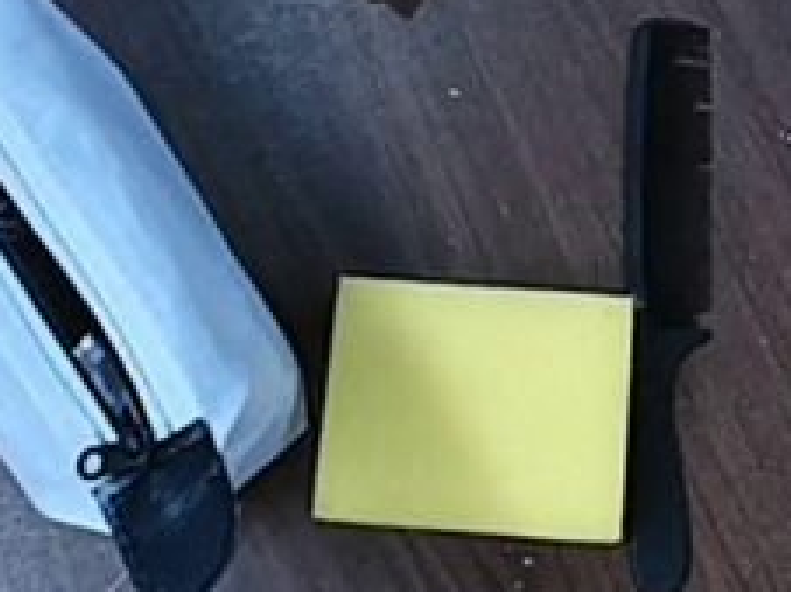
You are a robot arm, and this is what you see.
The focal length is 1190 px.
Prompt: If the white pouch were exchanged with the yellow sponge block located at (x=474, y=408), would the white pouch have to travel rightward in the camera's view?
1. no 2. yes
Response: 2

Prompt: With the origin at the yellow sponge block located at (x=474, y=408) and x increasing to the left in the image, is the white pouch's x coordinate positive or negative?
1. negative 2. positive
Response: 2

